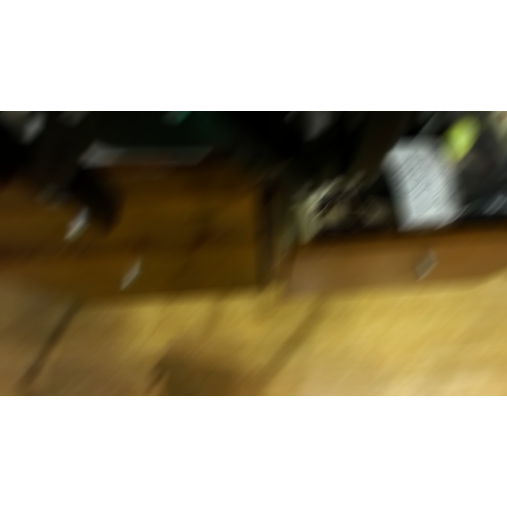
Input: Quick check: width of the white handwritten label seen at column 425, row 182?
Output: 2.9 in.
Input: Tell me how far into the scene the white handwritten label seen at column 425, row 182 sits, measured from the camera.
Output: 15.1 in.
